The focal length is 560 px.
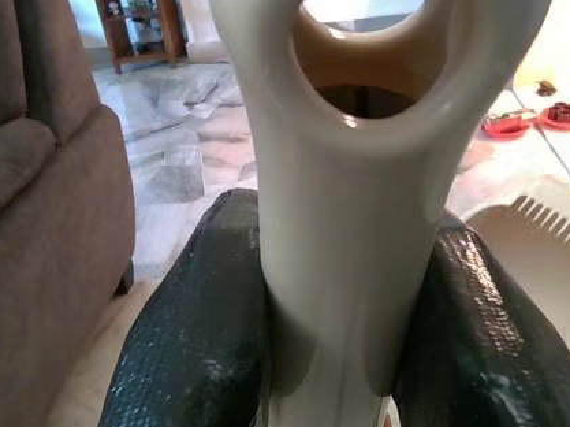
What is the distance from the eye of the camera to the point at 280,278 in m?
0.067

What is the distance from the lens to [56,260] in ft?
2.958

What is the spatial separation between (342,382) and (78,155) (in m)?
0.974

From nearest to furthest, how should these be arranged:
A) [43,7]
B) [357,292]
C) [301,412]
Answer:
[357,292] < [301,412] < [43,7]

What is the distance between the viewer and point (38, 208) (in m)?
0.854

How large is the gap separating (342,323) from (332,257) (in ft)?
0.033

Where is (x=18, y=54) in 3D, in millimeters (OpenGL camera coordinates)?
(-429, 257, -883)

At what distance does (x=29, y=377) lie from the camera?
84.8cm

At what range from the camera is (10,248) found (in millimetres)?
802

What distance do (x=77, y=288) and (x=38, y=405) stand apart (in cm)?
19.3

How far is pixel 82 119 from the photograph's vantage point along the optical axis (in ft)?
3.365

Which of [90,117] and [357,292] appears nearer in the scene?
[357,292]

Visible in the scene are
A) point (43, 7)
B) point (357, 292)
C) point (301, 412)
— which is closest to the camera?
point (357, 292)

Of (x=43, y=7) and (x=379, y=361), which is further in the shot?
(x=43, y=7)

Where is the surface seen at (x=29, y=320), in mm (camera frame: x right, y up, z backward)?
(-379, -158, -844)

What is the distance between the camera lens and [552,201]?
391 mm

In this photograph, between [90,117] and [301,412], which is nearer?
[301,412]

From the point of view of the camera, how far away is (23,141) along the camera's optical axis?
857 millimetres

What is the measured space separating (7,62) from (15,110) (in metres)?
0.076

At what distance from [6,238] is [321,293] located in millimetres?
832

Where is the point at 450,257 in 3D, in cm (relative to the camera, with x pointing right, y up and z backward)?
(2.3, -0.6, -7.7)

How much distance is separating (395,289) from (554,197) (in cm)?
37.1

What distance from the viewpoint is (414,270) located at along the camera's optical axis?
0.066 m
